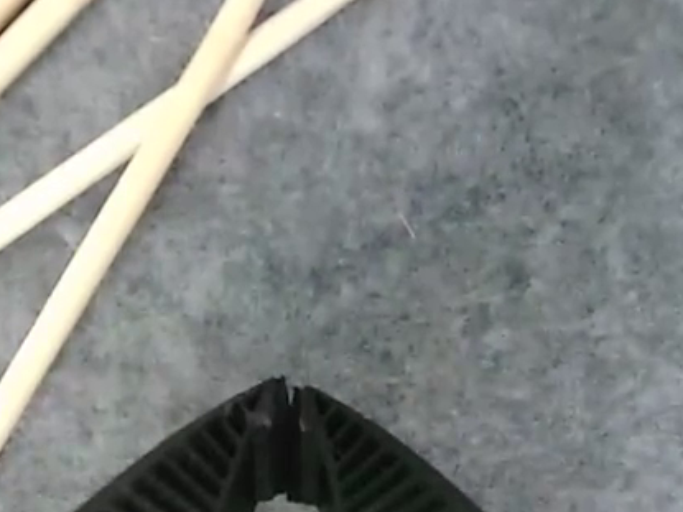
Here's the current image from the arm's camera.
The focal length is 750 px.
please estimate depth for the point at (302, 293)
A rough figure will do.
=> Approximately 14 centimeters.
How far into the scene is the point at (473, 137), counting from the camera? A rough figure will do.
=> Roughly 14 centimeters from the viewpoint.
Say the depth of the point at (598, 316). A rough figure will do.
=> About 15 centimeters from the camera.
